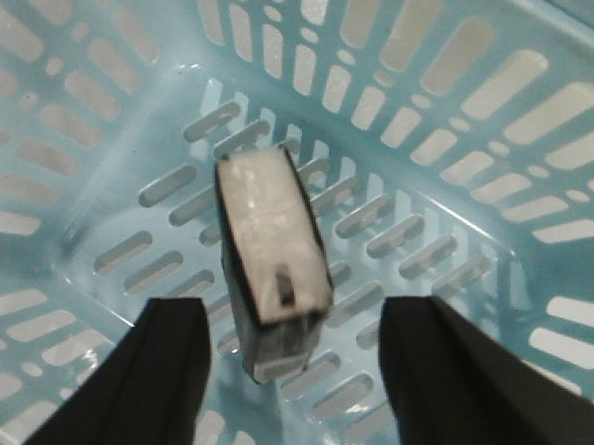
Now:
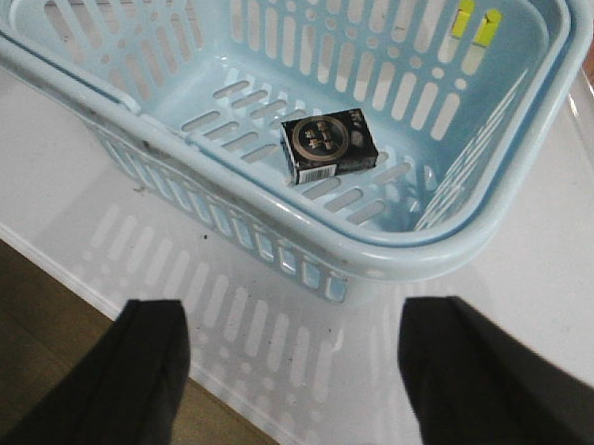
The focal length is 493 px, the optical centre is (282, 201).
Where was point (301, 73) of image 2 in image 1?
[324, 107]
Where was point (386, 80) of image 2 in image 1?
[474, 166]
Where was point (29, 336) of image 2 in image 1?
hidden
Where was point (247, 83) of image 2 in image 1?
[237, 109]
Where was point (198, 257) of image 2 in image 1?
hidden
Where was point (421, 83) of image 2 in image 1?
[540, 190]
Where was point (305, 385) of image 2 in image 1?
out of view
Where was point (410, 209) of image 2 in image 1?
hidden
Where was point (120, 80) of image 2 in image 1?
[19, 182]
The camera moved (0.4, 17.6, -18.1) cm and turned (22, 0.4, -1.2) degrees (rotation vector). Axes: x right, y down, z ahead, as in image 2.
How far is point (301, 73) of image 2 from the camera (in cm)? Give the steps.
In image 1: (324, 107)
Lens distortion: small
Corrected for the turn = (324, 107) rotated by (-22, -0.4, 1.2) degrees = (321, 300)
Shift in y = 300 − 73 = 227 px
Pixels from centre = 300 − 201 = 99 px
Depth = (focal length × move down − pixels from centre × move ahead) ÷ shift = (493 × 17.6 − 99 × (-18.1)) ÷ 227 = (8676.8 − (-1791.9)) ÷ 227 = 10468.7 ÷ 227 = 46.1 cm
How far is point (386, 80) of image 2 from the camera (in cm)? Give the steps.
In image 1: (474, 166)
Lens distortion: small
Corrected for the turn = (474, 166) rotated by (-22, -0.4, 1.2) degrees = (478, 365)
Shift in y = 365 − 80 = 285 px
Pixels from centre = 365 − 201 = 164 px
Depth = (focal length × move down − pixels from centre × move ahead) ÷ shift = (493 × 17.6 − 164 × (-18.1)) ÷ 285 = (8676.8 − (-2968.4)) ÷ 285 = 11645.2 ÷ 285 = 40.9 cm
